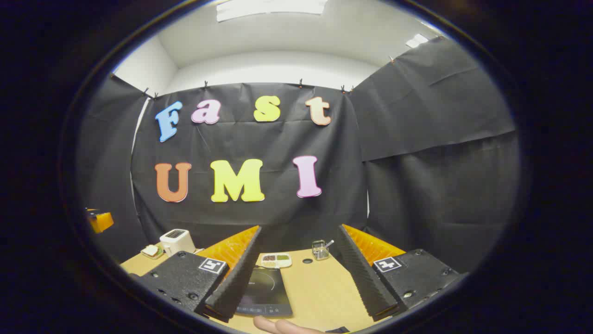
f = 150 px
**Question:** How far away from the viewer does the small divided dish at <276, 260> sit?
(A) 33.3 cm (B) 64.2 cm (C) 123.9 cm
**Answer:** (B) 64.2 cm

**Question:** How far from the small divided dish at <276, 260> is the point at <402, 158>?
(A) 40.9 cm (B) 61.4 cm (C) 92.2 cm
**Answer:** (C) 92.2 cm

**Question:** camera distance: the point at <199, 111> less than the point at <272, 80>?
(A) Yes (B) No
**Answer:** (A) Yes

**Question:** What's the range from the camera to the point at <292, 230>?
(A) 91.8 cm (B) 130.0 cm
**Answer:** (A) 91.8 cm

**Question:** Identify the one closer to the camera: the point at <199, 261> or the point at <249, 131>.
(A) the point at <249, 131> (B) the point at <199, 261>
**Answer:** (B) the point at <199, 261>

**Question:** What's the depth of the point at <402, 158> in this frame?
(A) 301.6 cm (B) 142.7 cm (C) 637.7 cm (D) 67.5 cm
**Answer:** (D) 67.5 cm

